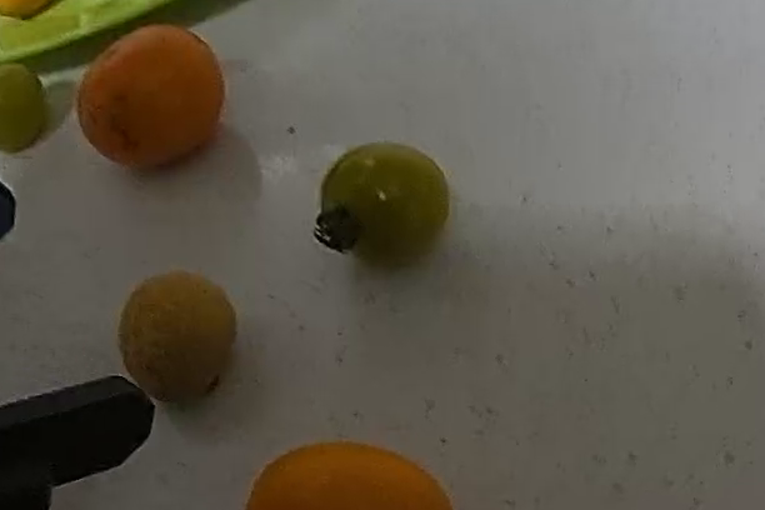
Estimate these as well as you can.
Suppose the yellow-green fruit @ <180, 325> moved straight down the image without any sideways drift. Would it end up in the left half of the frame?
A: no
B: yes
B
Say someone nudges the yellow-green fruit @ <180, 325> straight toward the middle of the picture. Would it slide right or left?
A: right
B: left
A
